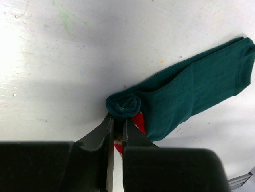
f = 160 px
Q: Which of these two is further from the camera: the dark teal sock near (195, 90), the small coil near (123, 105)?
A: The dark teal sock.
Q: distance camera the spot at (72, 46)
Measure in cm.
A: 11.3 cm.
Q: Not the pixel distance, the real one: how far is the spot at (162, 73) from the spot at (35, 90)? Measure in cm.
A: 11.5 cm.
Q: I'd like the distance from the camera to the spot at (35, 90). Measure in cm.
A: 11.9 cm.
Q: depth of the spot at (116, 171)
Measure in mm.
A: 56 mm.
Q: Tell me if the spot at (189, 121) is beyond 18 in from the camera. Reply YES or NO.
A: NO.
